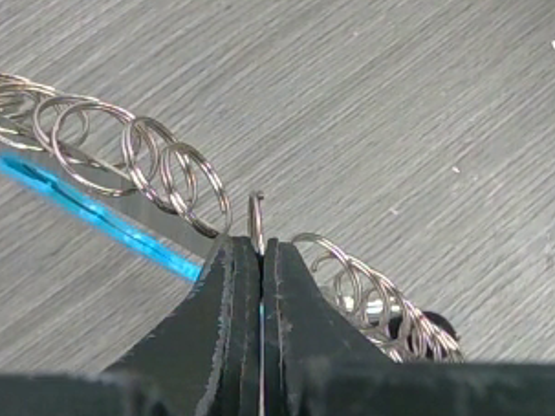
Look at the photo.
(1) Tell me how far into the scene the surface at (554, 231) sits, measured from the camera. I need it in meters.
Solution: Looks like 0.317 m.
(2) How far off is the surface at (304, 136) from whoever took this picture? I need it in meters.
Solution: 0.320 m.
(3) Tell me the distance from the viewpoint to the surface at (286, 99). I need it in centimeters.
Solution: 32.3 cm from the camera.
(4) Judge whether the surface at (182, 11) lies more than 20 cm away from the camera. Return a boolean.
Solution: True
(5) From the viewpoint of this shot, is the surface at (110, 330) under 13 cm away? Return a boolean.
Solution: False
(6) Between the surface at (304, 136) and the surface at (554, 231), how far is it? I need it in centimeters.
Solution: The distance is about 11.7 cm.
